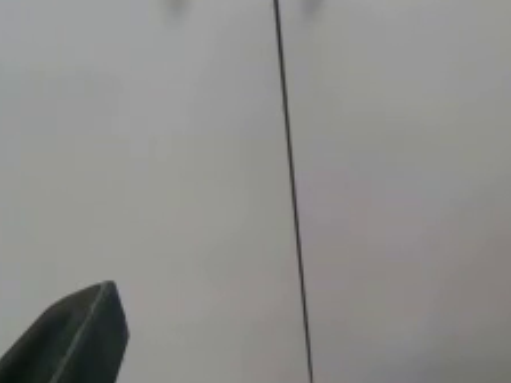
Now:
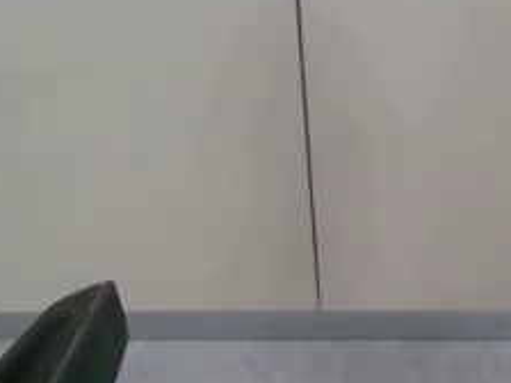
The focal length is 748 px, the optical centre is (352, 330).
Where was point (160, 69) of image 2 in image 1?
[125, 158]
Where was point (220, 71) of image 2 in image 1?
[193, 161]
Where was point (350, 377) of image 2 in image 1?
out of view
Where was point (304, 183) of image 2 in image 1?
[293, 275]
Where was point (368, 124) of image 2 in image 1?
[365, 215]
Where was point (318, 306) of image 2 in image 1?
out of view
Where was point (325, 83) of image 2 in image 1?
[315, 173]
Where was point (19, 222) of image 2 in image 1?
out of view
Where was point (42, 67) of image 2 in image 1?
out of view
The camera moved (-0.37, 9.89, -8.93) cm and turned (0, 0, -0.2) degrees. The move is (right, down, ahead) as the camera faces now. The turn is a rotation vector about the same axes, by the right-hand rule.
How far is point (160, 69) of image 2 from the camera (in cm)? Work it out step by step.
Match in image 1: (125, 158)
Lens distortion: small
Without the rotation = (125, 158) rotated by (0, 0, 0.2) degrees = (126, 157)
Parallax in y = 157 - 69 = 88 px
Pixels from centre = 157 - 330 = -173 px
Depth = (focal length * move down - pixels from centre * move ahead) / parallax = (748 * 9.89 - (-173) * (-8.93)) / 88 = (7397.72 - 1544.89) / 88 = 5852.83 / 88 = 66.5 cm
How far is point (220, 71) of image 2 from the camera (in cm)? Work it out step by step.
Match in image 1: (193, 161)
Lens distortion: small
Without the rotation = (193, 161) rotated by (0, 0, 0.2) degrees = (194, 160)
Parallax in y = 160 - 71 = 89 px
Pixels from centre = 160 - 330 = -170 px
Depth = (focal length * move down - pixels from centre * move ahead) / parallax = (748 * 9.89 - (-170) * (-8.93)) / 89 = (7397.72 - 1518.1) / 89 = 5879.62 / 89 = 66.1 cm
